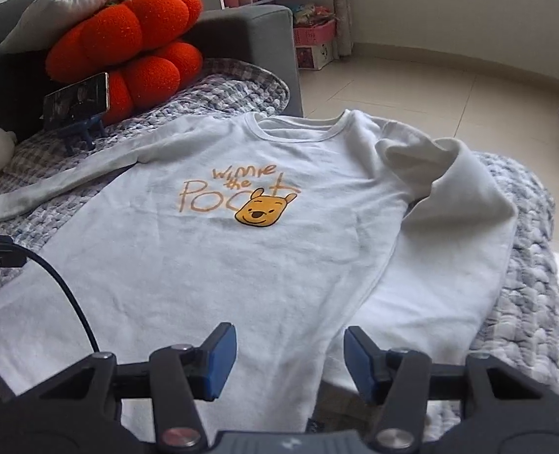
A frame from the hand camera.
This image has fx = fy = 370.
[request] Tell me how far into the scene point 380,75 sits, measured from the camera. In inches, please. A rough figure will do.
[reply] It's 70 inches away.
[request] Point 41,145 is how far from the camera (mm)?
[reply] It's roughly 682 millimetres from the lens.
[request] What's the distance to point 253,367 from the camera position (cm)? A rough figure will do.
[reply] Point 253,367 sits about 23 centimetres away.
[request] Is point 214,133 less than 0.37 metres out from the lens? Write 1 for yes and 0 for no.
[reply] 0
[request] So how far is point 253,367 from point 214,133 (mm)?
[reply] About 327 millimetres, straight-line.
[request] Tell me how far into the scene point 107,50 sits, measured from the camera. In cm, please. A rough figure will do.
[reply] 58 centimetres, roughly.
